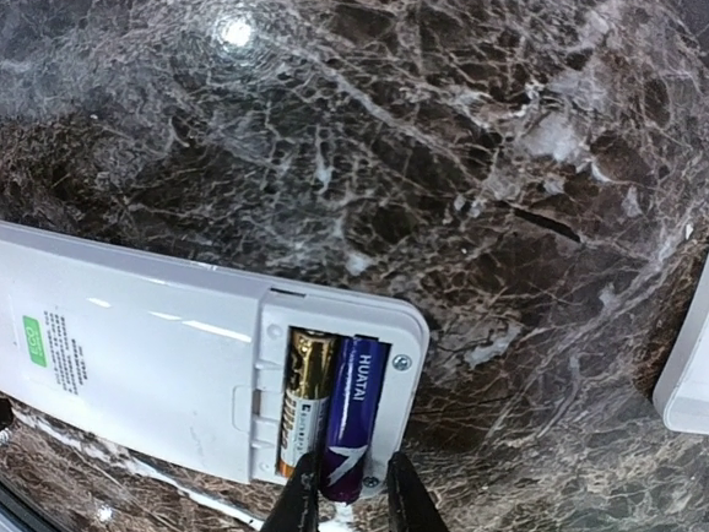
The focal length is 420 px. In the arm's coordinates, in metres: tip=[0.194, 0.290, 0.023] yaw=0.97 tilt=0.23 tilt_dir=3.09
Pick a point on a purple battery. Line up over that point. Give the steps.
Purple battery: pixel (361, 359)
Where the gripper would land: (359, 438)
Gap right in the picture ≈ 0.002 m
Gap up in the picture ≈ 0.034 m
Picture right, in the arm's axes = (cos(yaw), sin(yaw)) = (cos(0.97), sin(0.97)) = (0.565, 0.825)
Picture up, in the arm's axes = (-sin(yaw), cos(yaw)) = (-0.825, 0.565)
Move = gap right × picture right + gap up × picture up = 0.002 × (0.565, 0.825) + 0.034 × (-0.825, 0.565) = (-0.027, 0.021) m
Goal = tip + move = (0.194, 0.290) + (-0.027, 0.021) = (0.167, 0.311) m
Length of the move = √((-0.027)² + 0.021²) = 0.034 m
Lined up before the move (within 0.02 m)? 0.034 ≥ 0.02, so no
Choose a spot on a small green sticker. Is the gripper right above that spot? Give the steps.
Small green sticker: pixel (32, 324)
Where the gripper would land: (359, 438)
Gap right in the picture ≈ -0.086 m
Gap up in the picture ≈ 0.035 m
Picture right, in the arm's axes = (cos(yaw), sin(yaw)) = (cos(0.97), sin(0.97)) = (0.565, 0.825)
Picture up, in the arm's axes = (-sin(yaw), cos(yaw)) = (-0.825, 0.565)
Move = gap right × picture right + gap up × picture up = -0.086 × (0.565, 0.825) + 0.035 × (-0.825, 0.565) = (-0.077, -0.051) m
Goal = tip + move = (0.194, 0.290) + (-0.077, -0.051) = (0.117, 0.239) m
Length of the move = √((-0.077)² + (-0.051)²) = 0.092 m
Lined up (within 0.02 m)? 0.092 ≥ 0.02, so no
